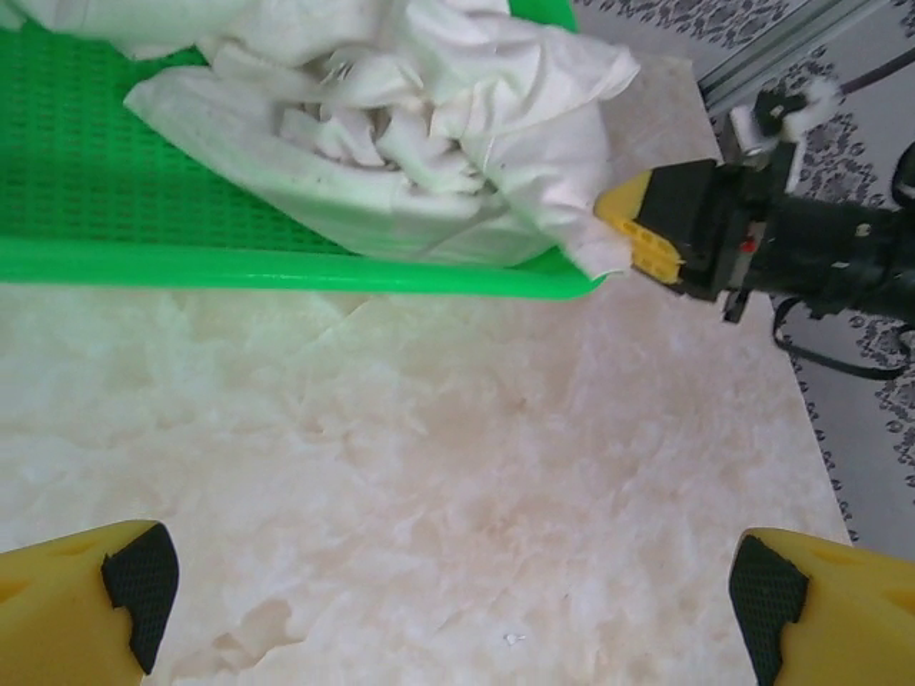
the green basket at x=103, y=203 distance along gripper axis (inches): 9.0
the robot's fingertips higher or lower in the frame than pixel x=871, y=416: lower
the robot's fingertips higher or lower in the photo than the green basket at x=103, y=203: lower
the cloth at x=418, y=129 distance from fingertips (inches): 12.2
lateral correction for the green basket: left
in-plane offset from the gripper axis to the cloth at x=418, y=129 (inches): left by 0.9, then up by 1.6
